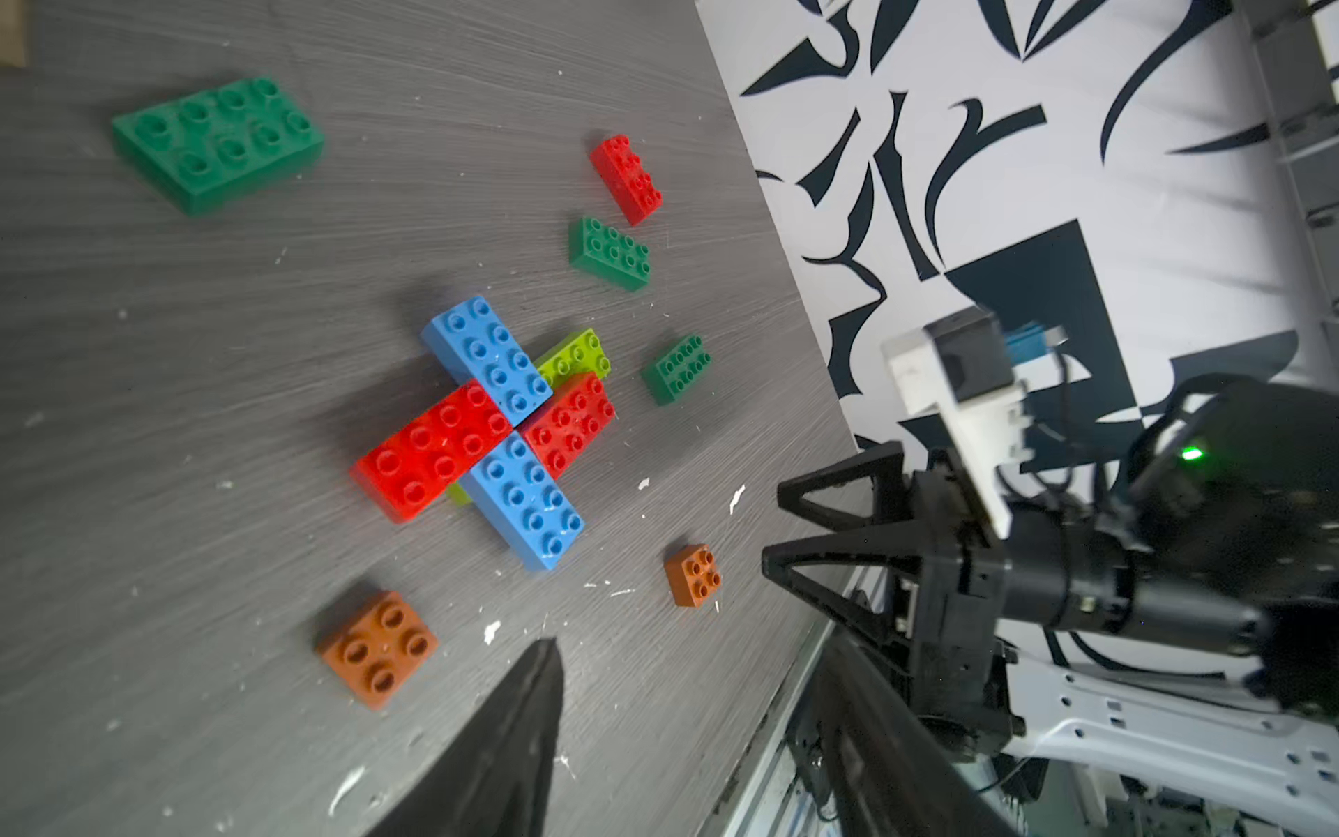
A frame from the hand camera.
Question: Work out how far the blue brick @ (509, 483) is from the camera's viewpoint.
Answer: about 0.238 metres

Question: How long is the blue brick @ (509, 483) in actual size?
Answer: about 0.062 metres

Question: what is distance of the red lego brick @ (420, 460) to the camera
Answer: about 0.210 metres

